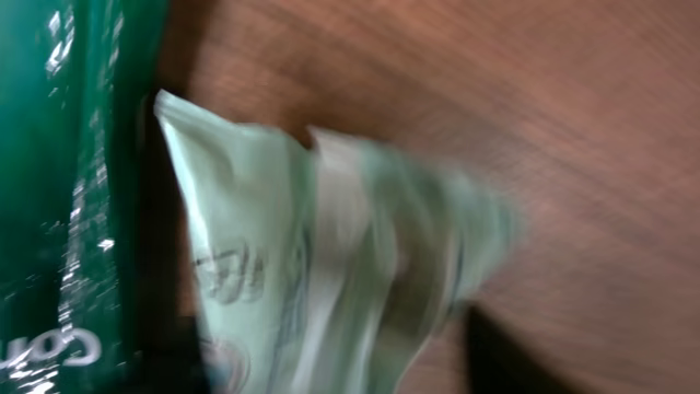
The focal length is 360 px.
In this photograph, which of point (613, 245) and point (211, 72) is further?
point (613, 245)

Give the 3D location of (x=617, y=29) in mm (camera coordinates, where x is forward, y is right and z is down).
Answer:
(111, 84, -53)

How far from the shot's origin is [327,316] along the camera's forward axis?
0.350 feet

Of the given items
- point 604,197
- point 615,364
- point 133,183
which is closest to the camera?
point 133,183

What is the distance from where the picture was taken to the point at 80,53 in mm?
68

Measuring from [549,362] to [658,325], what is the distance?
0.062 meters

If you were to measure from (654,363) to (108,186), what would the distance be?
0.251 m

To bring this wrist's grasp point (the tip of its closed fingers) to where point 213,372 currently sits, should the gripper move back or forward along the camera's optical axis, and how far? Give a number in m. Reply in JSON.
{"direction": "back", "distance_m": 0.019}

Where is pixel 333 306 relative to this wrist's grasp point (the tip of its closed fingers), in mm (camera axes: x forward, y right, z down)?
(12, -4, -1)

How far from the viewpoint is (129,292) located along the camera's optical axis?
8.4cm

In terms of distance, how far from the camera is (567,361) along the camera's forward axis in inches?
6.41

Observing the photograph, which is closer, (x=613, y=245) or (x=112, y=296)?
(x=112, y=296)

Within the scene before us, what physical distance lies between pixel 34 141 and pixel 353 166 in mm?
70

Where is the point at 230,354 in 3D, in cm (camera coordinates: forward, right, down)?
(8.5, -2.9, 3.7)

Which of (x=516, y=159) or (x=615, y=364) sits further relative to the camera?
(x=615, y=364)

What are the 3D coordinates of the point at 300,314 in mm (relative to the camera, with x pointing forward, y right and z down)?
(102, -14, 34)

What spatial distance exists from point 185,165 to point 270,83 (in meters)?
0.030

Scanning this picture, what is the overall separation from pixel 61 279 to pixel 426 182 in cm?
9.6

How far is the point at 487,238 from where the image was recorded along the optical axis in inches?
4.88

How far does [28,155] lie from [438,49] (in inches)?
3.89

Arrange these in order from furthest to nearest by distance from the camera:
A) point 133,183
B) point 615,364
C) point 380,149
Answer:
point 615,364
point 380,149
point 133,183

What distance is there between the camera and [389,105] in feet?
0.333

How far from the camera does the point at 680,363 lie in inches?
7.39

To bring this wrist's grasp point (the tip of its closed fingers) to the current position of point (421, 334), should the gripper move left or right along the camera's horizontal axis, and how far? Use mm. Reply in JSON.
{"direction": "right", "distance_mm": 27}

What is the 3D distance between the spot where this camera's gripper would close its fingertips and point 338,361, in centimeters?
2.7

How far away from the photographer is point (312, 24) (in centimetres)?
8.9

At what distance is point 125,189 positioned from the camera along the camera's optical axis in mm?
78
